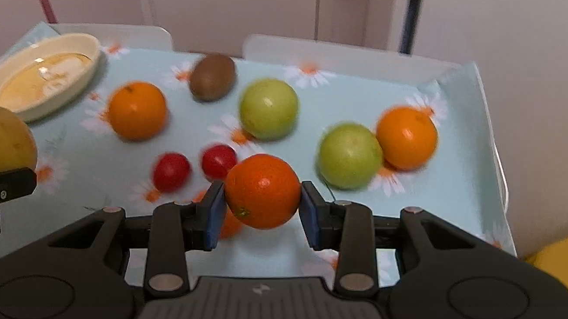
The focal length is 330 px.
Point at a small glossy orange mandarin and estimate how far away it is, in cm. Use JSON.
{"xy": [261, 190], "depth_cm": 12.5}
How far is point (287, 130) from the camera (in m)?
0.291
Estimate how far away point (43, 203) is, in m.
0.246
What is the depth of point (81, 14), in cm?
106.9
